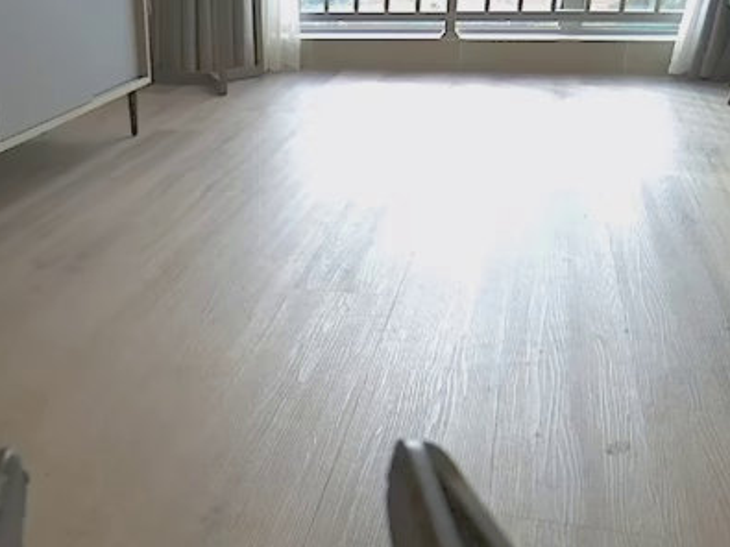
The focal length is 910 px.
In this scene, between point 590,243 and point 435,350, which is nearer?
point 435,350

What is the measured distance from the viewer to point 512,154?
238.3 centimetres

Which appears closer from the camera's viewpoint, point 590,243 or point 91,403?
point 91,403

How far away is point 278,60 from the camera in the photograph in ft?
10.874

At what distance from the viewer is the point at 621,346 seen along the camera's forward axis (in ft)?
4.557

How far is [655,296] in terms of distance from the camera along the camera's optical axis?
1559mm

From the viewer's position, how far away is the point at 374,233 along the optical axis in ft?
5.954

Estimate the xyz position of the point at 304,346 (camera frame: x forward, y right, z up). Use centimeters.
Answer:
(135.2, -9.1, -10.7)

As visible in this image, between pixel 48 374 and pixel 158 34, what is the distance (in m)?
2.091

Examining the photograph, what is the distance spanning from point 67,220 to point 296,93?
1338 millimetres

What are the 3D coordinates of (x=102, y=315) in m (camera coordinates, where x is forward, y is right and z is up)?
(1.425, -0.420, -0.065)

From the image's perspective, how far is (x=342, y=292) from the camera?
1544 millimetres

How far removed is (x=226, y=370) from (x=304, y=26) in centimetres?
247.7

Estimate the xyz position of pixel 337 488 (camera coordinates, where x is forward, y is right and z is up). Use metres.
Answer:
(1.033, -0.032, -0.243)

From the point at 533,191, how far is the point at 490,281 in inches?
20.96

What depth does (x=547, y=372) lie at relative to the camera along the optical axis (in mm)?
1315

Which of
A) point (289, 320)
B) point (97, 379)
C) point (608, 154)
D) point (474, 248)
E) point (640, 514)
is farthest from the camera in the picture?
point (608, 154)

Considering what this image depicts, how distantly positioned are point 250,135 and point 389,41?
1.104 meters

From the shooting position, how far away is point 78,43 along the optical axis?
2.074 metres

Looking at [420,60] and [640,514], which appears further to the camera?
[420,60]

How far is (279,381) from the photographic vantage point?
125.2cm

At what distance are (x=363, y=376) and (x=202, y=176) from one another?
3.406 ft

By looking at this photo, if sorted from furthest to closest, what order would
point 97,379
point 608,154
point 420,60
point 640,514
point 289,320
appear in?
point 420,60 > point 608,154 > point 289,320 > point 97,379 > point 640,514
